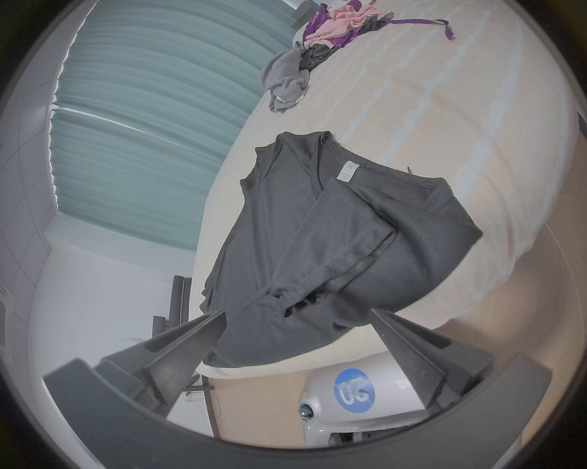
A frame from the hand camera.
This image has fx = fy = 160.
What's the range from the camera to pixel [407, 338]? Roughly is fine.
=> 2 in.
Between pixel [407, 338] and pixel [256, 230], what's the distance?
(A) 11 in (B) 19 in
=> (A) 11 in
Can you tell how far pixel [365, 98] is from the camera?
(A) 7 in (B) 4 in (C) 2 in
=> (A) 7 in
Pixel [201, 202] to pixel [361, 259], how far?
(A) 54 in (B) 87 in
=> (B) 87 in
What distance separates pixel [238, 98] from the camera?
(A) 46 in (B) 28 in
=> (A) 46 in
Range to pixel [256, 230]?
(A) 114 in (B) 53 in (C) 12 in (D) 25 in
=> (C) 12 in
